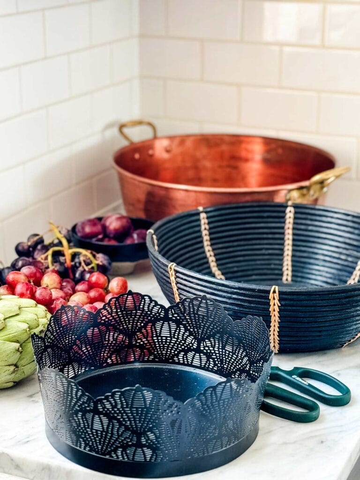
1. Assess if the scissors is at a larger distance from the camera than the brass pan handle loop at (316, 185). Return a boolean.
false
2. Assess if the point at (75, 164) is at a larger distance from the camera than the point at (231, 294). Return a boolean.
true
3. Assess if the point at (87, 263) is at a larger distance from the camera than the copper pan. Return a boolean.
false
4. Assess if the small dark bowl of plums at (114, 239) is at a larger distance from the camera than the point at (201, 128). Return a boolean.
false
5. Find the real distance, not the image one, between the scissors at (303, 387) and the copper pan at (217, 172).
0.62 m
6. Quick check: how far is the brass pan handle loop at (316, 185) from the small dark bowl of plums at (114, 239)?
0.31 m
